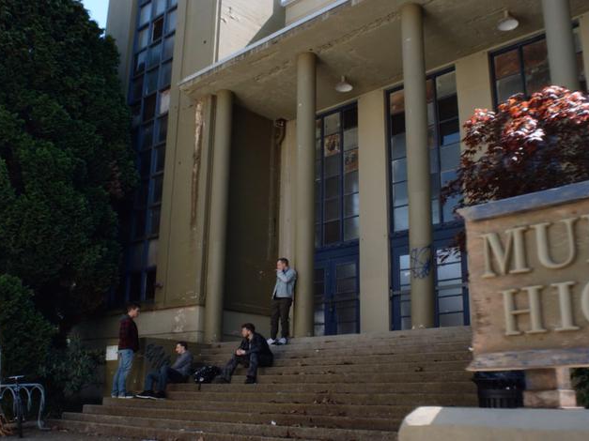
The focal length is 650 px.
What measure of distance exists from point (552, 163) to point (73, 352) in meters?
10.9

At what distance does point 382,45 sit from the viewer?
14.5m

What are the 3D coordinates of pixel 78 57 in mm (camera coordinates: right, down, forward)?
(-5467, -4124, 16107)

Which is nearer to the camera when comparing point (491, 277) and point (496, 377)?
point (491, 277)

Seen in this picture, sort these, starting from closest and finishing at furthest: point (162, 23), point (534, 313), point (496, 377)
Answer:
point (534, 313) → point (496, 377) → point (162, 23)

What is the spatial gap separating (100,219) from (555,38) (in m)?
10.7

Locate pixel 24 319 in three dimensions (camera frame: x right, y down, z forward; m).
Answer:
(-5.38, 1.98, 12.66)

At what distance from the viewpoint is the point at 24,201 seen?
13476mm

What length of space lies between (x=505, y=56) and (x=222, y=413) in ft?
31.9

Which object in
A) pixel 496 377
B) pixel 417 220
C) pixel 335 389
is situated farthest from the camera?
pixel 417 220

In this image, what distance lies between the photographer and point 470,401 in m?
8.01

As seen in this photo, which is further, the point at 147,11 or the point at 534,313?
the point at 147,11

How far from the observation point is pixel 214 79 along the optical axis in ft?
53.1

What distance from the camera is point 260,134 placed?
17.8 meters

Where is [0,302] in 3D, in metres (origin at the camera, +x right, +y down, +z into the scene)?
(-5.75, 1.61, 12.38)

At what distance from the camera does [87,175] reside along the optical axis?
15.6m

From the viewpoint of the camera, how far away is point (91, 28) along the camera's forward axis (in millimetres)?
16708

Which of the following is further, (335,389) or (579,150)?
(335,389)

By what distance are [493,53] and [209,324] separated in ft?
29.1

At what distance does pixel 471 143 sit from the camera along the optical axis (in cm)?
866

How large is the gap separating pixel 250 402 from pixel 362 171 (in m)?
7.79

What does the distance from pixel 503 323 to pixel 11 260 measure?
12.1 metres

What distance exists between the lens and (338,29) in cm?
1396
